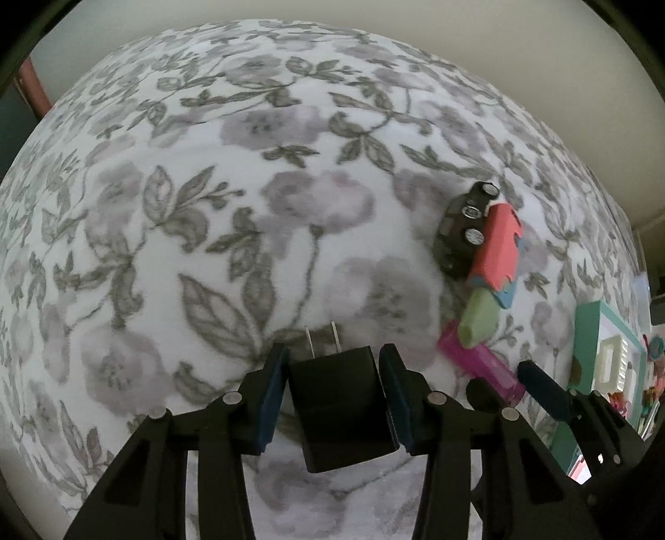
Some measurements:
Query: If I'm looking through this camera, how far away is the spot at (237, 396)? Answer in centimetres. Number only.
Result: 7.9
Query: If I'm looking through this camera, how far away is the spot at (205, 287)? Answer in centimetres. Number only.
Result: 12.9
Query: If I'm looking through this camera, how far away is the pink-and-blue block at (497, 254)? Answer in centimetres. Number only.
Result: 12.7
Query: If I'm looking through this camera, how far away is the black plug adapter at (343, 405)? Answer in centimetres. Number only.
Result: 10.3
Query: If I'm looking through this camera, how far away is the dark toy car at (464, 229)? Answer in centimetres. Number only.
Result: 12.6
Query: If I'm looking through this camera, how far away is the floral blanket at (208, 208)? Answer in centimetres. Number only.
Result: 13.9
